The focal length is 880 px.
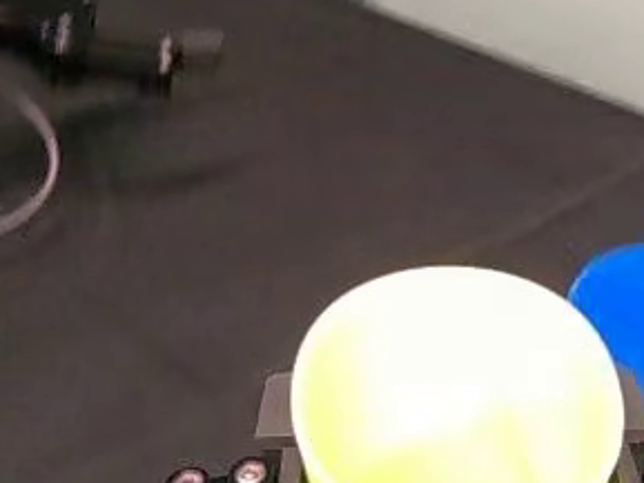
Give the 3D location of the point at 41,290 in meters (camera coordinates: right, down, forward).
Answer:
(-0.121, 0.021, 0.392)

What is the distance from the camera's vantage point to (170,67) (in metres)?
0.384

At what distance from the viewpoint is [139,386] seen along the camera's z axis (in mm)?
339

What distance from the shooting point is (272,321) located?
37.0cm

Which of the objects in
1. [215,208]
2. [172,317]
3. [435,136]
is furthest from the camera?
[435,136]

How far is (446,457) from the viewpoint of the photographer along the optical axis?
0.194 metres

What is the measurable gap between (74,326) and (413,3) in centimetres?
81.4

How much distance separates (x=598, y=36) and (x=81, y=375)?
69.2 centimetres

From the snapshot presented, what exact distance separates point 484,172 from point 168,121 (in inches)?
7.57

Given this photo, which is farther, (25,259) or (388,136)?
(388,136)

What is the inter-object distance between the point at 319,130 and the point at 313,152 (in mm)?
27

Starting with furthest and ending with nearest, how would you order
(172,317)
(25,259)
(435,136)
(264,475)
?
(435,136)
(25,259)
(172,317)
(264,475)

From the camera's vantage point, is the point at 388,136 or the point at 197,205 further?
the point at 388,136

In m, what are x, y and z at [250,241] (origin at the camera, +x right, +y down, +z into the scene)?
(-0.033, 0.000, 0.422)

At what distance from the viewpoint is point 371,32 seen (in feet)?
2.161

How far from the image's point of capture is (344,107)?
1.794 feet

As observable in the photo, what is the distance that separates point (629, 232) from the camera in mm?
422

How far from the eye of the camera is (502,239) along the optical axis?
420mm

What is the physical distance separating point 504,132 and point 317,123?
11.2cm

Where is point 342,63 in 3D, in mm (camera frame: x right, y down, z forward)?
(15, -124, 607)

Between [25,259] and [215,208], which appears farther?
[215,208]

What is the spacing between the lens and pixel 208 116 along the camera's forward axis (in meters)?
0.538

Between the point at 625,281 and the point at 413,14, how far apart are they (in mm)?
898
